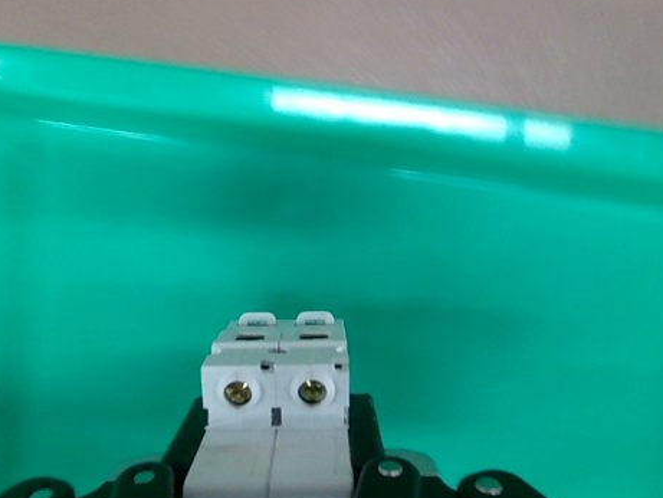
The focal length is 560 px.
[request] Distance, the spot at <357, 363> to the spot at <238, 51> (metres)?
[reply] ~0.122 m.
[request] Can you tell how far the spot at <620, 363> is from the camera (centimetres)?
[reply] ~20.7 cm.
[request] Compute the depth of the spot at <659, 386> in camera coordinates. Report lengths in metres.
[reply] ~0.208 m.
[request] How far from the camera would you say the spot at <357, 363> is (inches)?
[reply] ~8.4 in.
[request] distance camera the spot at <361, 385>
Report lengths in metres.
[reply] ~0.214 m.
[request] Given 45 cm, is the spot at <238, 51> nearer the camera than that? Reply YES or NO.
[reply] YES.
